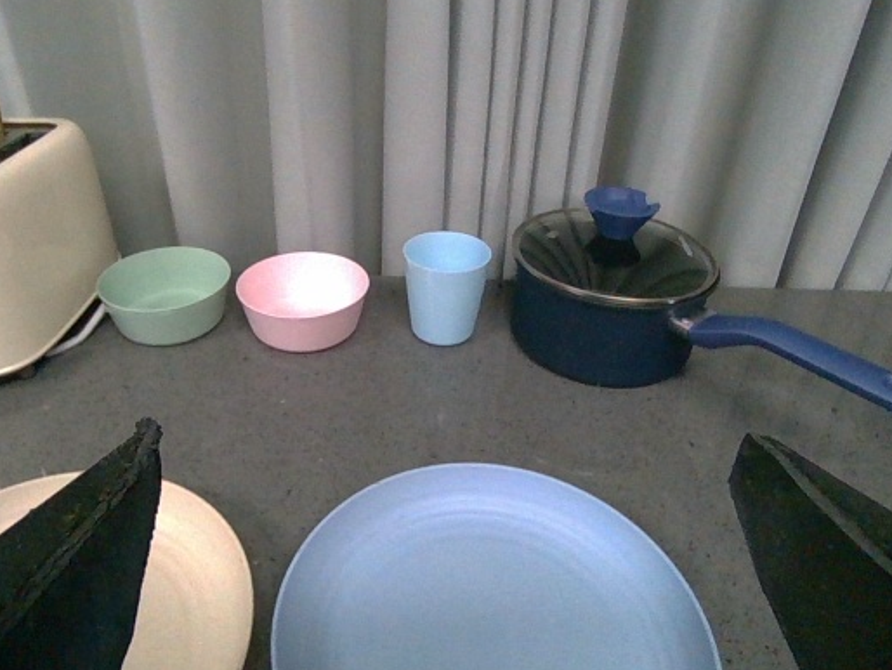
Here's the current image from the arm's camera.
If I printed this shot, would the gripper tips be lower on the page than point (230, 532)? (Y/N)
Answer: N
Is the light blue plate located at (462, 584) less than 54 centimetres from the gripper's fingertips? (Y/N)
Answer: Y
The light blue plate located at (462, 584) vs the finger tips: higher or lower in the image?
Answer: lower
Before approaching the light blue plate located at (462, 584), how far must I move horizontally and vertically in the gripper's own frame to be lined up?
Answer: right: 3.7 centimetres, down: 27.5 centimetres
